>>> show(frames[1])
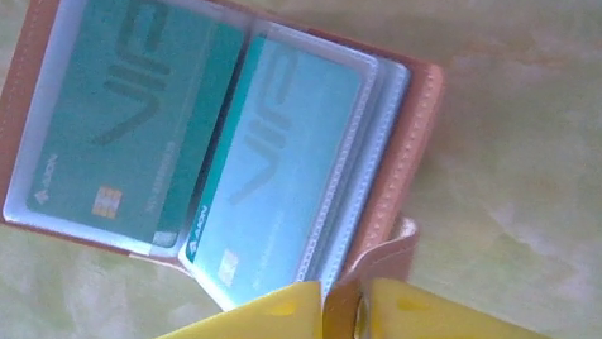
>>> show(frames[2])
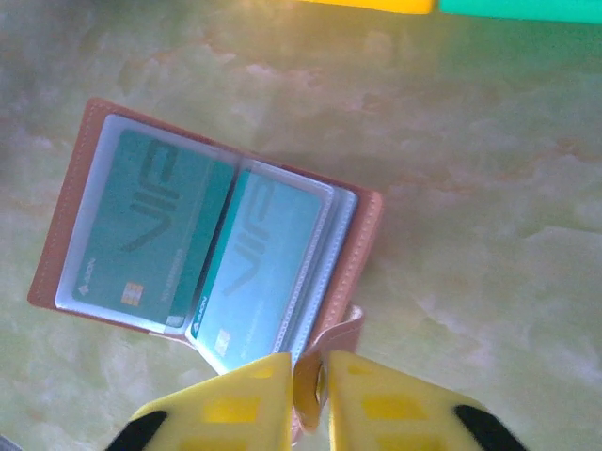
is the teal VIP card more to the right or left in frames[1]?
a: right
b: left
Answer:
b: left
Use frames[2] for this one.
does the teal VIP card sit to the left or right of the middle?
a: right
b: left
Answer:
b: left
